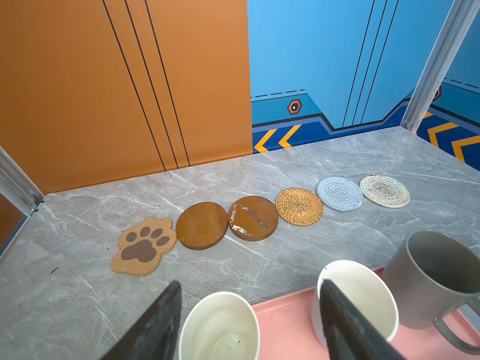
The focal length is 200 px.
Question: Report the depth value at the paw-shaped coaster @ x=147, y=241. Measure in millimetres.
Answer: Around 406 mm

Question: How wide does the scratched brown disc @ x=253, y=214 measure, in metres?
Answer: Around 0.107 m

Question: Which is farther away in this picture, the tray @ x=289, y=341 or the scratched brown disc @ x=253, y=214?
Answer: The scratched brown disc

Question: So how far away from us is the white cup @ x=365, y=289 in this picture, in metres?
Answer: Around 0.255 m

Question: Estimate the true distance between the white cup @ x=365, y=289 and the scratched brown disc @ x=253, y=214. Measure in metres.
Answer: Around 0.237 m

